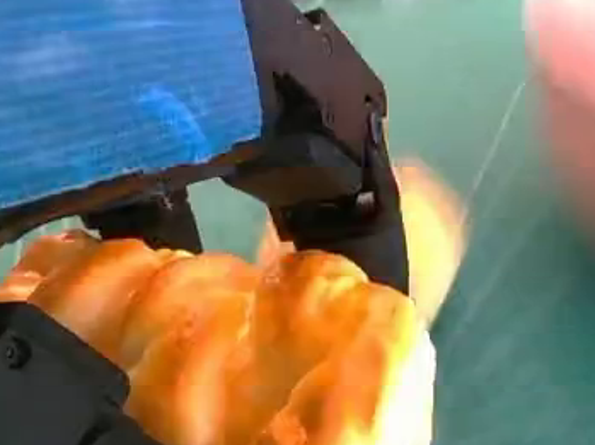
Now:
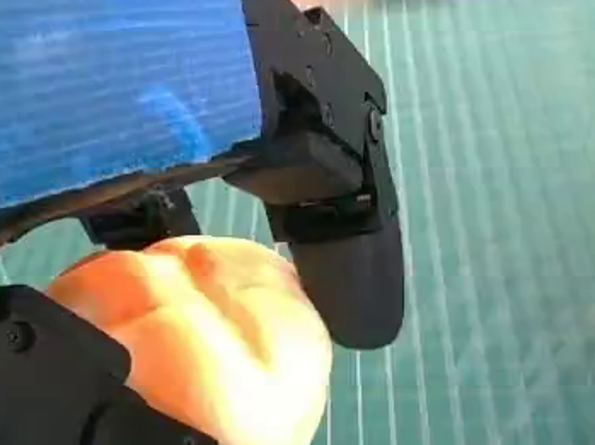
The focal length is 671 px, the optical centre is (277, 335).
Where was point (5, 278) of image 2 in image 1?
hidden
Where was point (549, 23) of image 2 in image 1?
[377, 20]
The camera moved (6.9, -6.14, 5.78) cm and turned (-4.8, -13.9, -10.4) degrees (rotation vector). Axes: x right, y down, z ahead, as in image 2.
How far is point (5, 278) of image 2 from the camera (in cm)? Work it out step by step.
Same point in image 1: hidden, so can't triangulate
Estimated depth ≈ 25.5 cm
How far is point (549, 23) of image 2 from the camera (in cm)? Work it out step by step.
Same point in image 1: (377, 20)
Lens distortion: small
Without the rotation = (377, 20) rotated by (4.8, 13.9, 10.4) degrees = (632, -39)
Disparity in x = 632 − 549 = 83 px
Pixels from centre = 632 − 277 = 355 px
Depth = (focal length × move right − pixels from centre × move ahead) / disparity = (671 × 6.9 − 355 × 5.78) / 83 = (4629.9 − 2051.9) / 83 = 2578 / 83 = 31.1 cm
